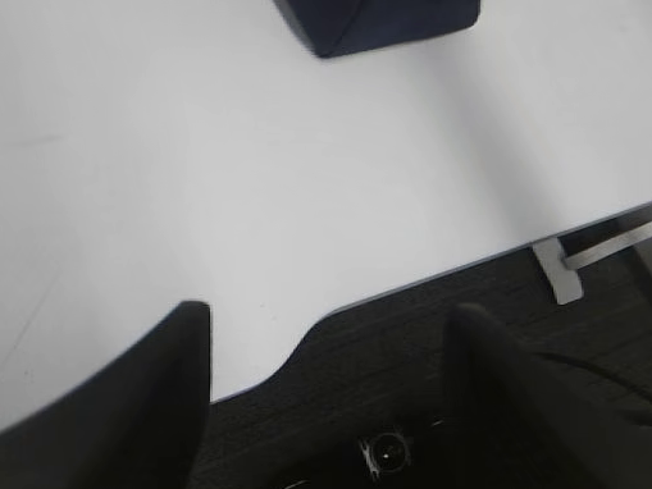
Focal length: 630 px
the spot at pixel 114,406 or the spot at pixel 347,370 nearer to camera

the spot at pixel 114,406

the spot at pixel 618,430 or the spot at pixel 135,13 nearer to camera

the spot at pixel 618,430

the spot at pixel 203,348 or the spot at pixel 511,80 nearer to camera

the spot at pixel 203,348

What's the camera's distance to the spot at pixel 400,220?

approx. 396 mm

What distance is there between the spot at pixel 203,348 and the spot at pixel 347,370?

approx. 945 mm

How much is the distance from the spot at pixel 511,80 to the spot at pixel 135,13?

approx. 268 mm

How far are the spot at pixel 618,430 and the spot at pixel 114,406 from each other?

approx. 62 mm

